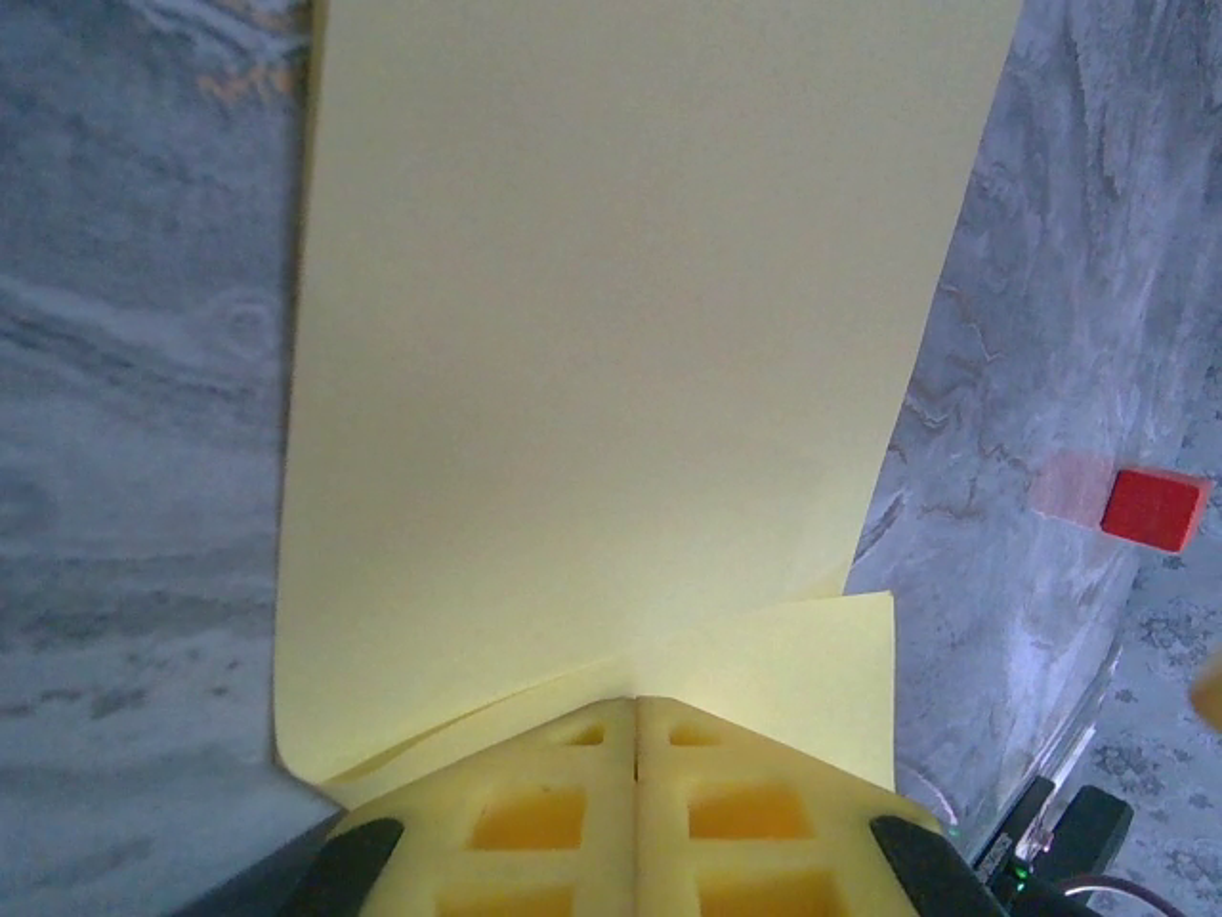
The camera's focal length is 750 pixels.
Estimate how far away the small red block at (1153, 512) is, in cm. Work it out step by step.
True size: about 3.1 cm
Endpoints: (1145, 543), (1165, 473)
Apparent size = sqrt((1165 - 1145)^2 + (543 - 473)^2) = 73 px
Depth = focal length * true size / apparent size = 750 * 3.1 / 73 = 31.8 cm
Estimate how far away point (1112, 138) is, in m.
0.176
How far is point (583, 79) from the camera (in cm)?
6.2
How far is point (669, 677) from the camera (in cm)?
9.8
